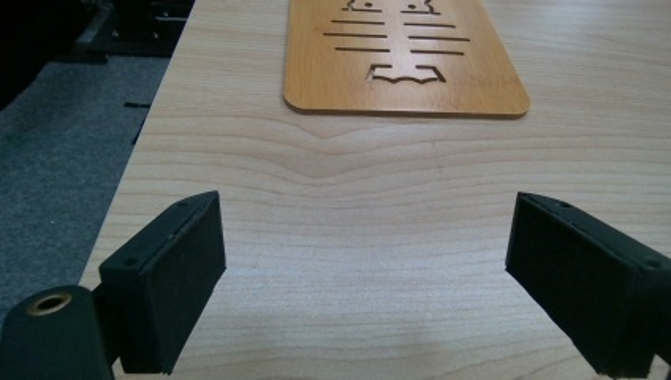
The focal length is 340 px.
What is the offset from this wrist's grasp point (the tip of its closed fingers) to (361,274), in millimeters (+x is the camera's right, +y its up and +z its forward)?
(1, -26, 25)

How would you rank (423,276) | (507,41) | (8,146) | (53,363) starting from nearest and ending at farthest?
1. (53,363)
2. (423,276)
3. (507,41)
4. (8,146)

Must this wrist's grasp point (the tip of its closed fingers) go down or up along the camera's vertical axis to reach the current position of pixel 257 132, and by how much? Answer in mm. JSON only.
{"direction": "up", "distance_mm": 37}

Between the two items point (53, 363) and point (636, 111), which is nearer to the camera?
point (53, 363)

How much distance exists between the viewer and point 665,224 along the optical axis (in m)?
0.160

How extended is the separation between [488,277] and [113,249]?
6.02 inches

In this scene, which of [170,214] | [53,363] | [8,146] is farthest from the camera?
[8,146]

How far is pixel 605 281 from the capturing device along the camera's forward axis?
0.066 m

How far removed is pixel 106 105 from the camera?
3.436 feet

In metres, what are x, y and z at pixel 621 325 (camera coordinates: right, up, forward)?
(0.053, -0.025, 0.064)

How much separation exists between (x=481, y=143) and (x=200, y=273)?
15.5 centimetres

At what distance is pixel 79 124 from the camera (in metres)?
1.000

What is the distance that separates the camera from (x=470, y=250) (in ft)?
0.480

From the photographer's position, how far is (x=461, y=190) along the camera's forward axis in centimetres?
16.3

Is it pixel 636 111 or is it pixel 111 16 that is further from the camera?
pixel 111 16

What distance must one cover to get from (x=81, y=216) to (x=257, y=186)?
0.908 meters

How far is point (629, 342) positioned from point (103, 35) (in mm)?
1536

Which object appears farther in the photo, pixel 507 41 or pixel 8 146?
pixel 8 146

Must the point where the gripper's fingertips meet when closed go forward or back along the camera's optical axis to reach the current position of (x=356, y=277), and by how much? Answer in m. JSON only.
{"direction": "forward", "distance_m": 0.024}

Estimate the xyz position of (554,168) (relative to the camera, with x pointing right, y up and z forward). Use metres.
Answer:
(0.112, 0.011, 0.174)

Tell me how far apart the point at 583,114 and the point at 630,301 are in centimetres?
17.5

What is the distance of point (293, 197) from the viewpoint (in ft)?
0.511

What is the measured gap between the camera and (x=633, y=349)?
2.53 inches

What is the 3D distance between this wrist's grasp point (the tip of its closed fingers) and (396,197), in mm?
49

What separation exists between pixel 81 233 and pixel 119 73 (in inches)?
23.09

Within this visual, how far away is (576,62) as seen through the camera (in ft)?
0.740

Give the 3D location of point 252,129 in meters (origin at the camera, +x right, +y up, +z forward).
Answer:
(-0.043, 0.031, 0.176)
